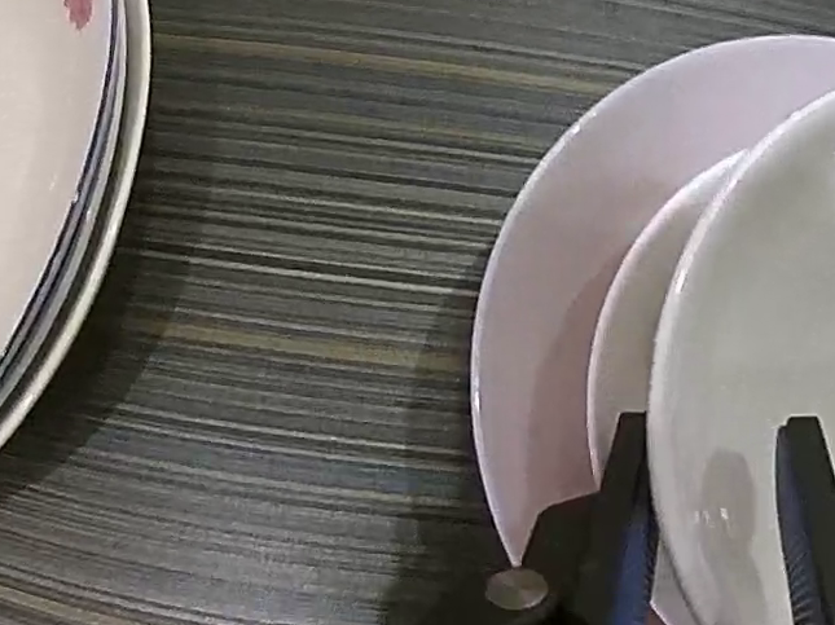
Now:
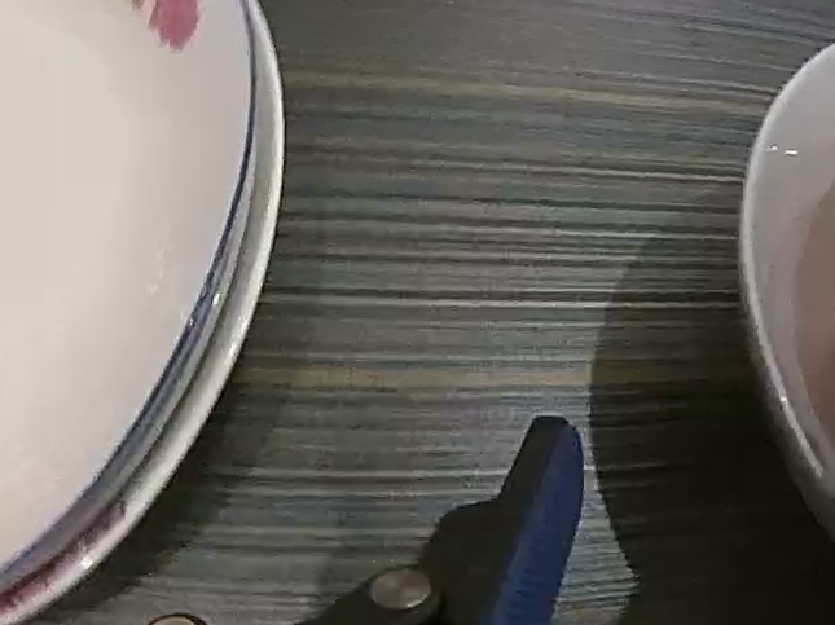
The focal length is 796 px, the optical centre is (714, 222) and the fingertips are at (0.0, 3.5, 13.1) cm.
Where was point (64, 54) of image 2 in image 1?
[5, 21]
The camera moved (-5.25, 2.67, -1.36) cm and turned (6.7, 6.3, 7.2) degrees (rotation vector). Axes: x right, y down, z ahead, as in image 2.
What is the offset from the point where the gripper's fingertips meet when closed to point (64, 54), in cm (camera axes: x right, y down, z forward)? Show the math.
Match in image 1: (5, 21)
Lens distortion: too large to triangulate
Estimated depth ≈ 13.9 cm
Right of the camera ≈ -15.5 cm
Down from the camera ≈ -4.0 cm
Offset = (right, down, depth) - fingertips = (-15.5, -4.0, 13.9) - (0.0, 3.5, 13.1) = (-15.5, -7.5, 0.8) cm
Between the fingers? no
